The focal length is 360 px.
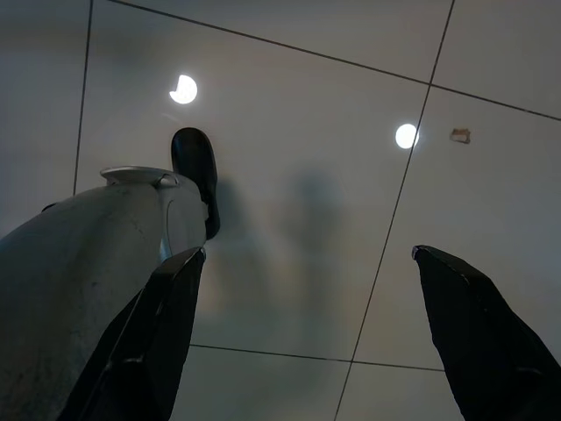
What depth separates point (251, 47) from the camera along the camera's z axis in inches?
21.74

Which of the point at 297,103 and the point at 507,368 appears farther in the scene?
the point at 297,103

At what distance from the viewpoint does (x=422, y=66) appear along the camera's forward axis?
598 millimetres

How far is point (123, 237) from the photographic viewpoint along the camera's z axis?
0.16 meters

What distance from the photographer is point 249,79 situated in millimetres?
562

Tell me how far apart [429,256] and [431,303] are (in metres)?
0.01

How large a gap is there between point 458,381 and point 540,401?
2.0cm

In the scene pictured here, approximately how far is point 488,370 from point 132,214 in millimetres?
163

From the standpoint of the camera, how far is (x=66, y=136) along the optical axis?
540 mm

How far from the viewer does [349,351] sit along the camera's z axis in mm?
720

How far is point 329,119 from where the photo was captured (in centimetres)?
59.4

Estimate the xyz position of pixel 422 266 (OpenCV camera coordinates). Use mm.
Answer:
(44, 19, 110)

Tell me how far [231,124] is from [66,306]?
0.49 metres

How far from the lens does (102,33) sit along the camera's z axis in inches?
20.50

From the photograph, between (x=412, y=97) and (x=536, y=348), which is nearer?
(x=536, y=348)

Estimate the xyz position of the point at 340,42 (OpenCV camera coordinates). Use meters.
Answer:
(0.096, -0.263, 0.569)

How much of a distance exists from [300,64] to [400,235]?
13.89 inches

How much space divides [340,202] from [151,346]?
576 mm

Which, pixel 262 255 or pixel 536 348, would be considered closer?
pixel 536 348

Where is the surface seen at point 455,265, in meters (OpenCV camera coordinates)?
(0.046, 0.016, 0.094)

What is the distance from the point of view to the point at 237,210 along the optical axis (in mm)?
608
